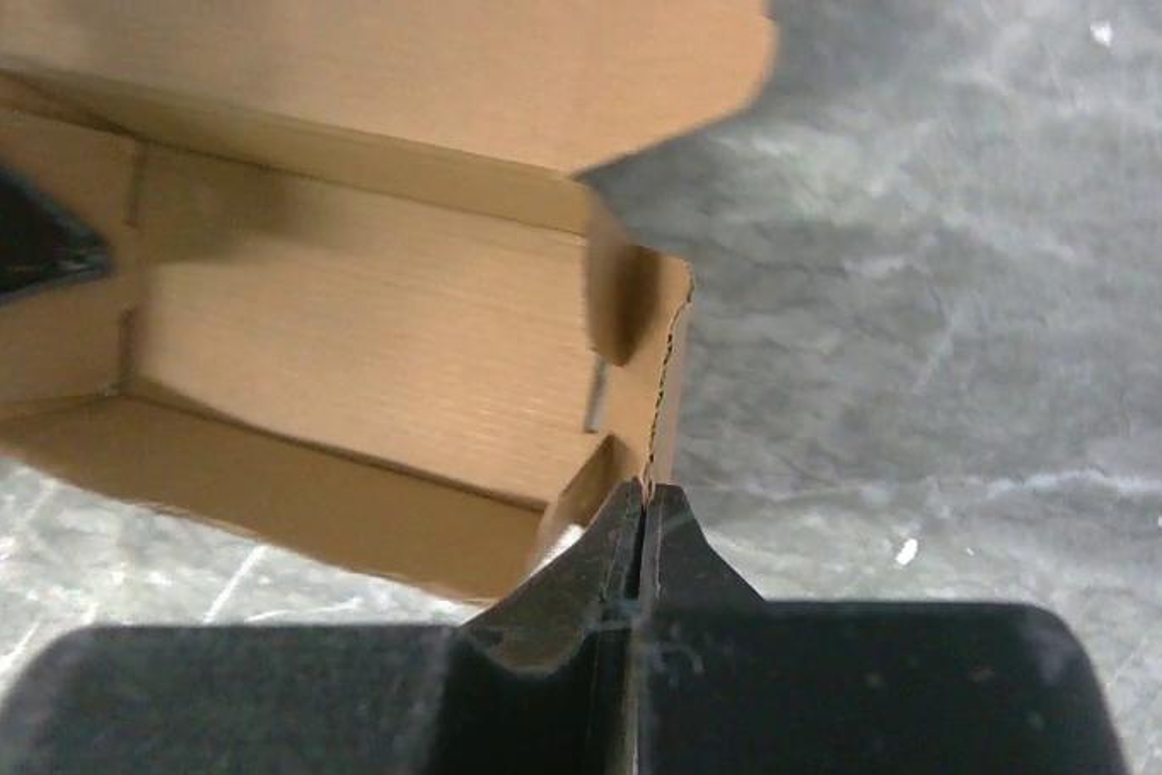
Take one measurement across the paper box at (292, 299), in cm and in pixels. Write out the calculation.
Physical size ≈ 20.3 cm
Opposite edges: (28, 299), (690, 299)
Apparent size = 690 - 28 = 662 px
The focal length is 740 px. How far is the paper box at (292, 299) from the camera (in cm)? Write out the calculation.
Depth = focal length · physical size / apparent size = 740 · 20.3 / 662 = 22.7 cm
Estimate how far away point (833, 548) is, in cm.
22.4
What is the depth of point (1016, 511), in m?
0.21
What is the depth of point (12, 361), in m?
0.22
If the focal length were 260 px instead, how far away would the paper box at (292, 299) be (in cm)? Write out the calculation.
Depth = focal length · physical size / apparent size = 260 · 20.3 / 662 = 8.0 cm
